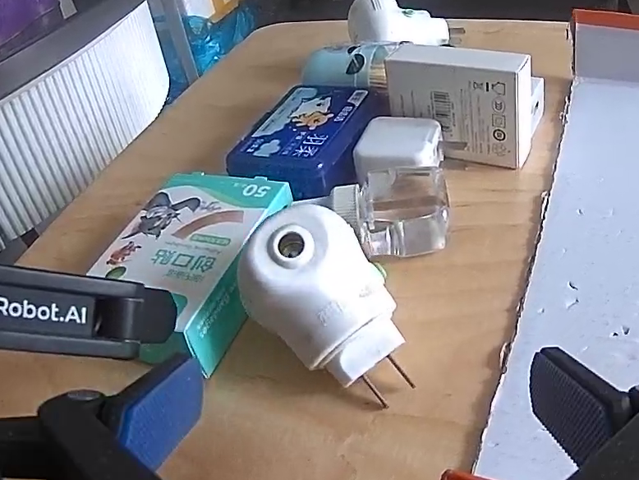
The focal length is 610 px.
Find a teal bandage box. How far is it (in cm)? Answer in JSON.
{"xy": [190, 250], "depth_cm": 24.9}
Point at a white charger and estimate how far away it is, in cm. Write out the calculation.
Pixel: (399, 147)
Edges: (353, 152), (441, 136)
Size in pixels = √((441 - 353)² + (152 - 136)²) = 89 px
Actual size ≈ 4.4 cm
Distance = focal length · actual size / size in pixels = 610 · 4.4 / 89 = 30.2 cm
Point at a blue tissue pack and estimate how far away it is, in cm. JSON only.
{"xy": [301, 139], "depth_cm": 30.5}
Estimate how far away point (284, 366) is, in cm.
22.9
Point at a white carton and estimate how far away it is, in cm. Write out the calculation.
Pixel: (465, 102)
Edges: (455, 158), (466, 49)
Size in pixels = √((466 - 455)² + (158 - 49)²) = 110 px
Actual size ≈ 5.8 cm
Distance = focal length · actual size / size in pixels = 610 · 5.8 / 110 = 32.2 cm
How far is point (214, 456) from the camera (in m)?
0.200
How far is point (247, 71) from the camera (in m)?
0.463
